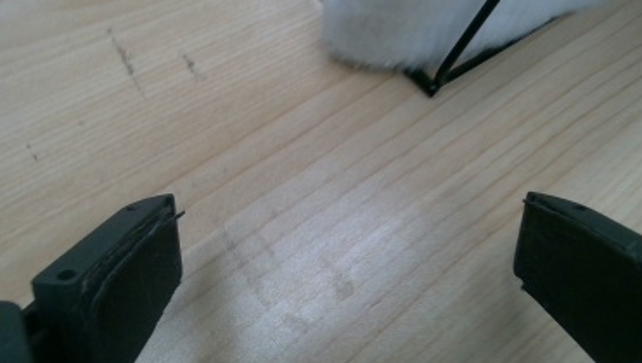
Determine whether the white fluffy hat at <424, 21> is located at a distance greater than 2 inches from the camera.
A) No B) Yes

B) Yes

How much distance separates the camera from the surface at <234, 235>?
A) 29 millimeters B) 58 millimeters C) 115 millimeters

C) 115 millimeters

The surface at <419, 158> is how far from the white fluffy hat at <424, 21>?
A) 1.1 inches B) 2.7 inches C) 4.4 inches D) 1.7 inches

D) 1.7 inches

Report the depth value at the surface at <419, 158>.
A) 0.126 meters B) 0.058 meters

A) 0.126 meters

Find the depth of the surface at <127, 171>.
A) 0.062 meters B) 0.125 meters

B) 0.125 meters

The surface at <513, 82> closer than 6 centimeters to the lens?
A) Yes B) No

B) No

